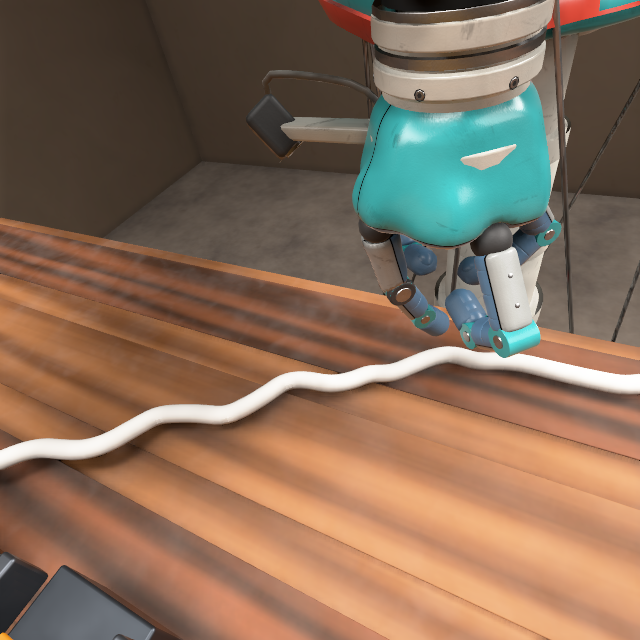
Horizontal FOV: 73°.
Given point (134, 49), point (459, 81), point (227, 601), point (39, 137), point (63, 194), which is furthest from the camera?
point (134, 49)

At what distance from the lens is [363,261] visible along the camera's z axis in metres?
1.70

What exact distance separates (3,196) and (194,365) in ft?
5.96

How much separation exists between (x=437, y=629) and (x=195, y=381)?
0.25 metres

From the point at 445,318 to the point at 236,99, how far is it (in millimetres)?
2324

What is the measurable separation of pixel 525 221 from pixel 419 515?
0.19m

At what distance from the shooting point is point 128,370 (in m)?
0.40

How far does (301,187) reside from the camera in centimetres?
219.9

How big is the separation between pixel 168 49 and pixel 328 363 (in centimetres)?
243.2

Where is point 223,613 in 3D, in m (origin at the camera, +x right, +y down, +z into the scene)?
(-0.055, 0.169, 0.249)

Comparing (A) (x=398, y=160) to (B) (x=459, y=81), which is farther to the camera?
(A) (x=398, y=160)

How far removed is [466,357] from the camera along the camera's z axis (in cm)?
33.7

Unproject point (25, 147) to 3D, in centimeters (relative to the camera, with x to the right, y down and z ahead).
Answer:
(-118.4, -69.4, 173.8)

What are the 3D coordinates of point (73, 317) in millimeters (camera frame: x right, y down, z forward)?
(-268, -3, 469)

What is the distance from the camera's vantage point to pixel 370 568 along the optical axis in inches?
10.06

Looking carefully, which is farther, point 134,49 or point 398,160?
point 134,49

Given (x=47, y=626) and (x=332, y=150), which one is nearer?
(x=47, y=626)

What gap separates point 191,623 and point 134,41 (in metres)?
2.49

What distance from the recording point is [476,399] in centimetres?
32.2

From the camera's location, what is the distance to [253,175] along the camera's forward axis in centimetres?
237.9

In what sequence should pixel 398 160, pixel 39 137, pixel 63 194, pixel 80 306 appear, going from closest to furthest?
pixel 398 160 → pixel 80 306 → pixel 39 137 → pixel 63 194

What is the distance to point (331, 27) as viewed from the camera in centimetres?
178.2

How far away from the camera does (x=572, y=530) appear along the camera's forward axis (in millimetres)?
252
